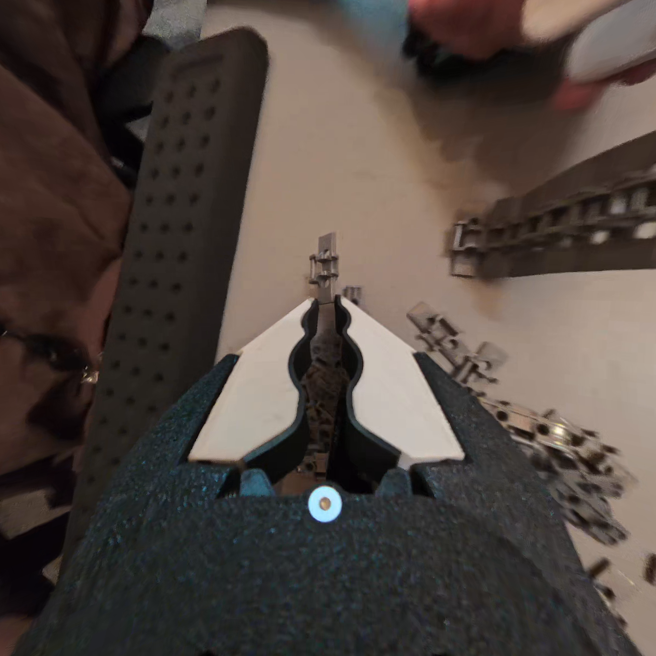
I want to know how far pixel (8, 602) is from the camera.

approximately 25.5 centimeters

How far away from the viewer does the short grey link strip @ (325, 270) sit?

approximately 15.0 centimeters

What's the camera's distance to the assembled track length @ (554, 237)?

approximately 10.3 centimeters

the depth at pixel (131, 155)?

approximately 38.6 centimeters

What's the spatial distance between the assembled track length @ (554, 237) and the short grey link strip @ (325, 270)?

approximately 9.8 centimeters

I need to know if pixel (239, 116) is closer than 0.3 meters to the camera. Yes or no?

yes

